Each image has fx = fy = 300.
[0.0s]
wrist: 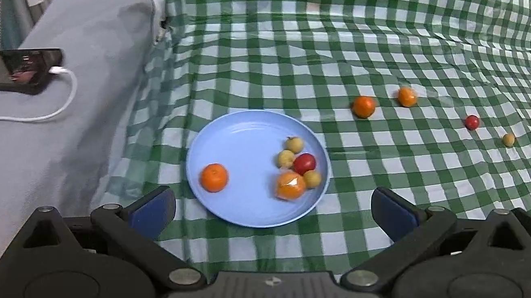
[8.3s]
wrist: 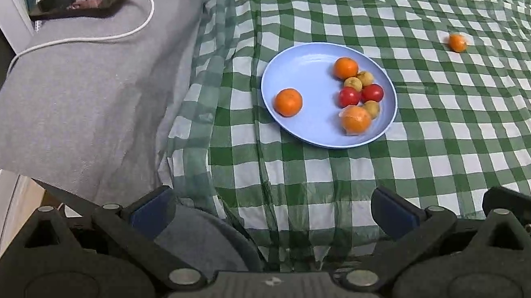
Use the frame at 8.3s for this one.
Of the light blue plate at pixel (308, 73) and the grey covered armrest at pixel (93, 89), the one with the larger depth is the light blue plate.
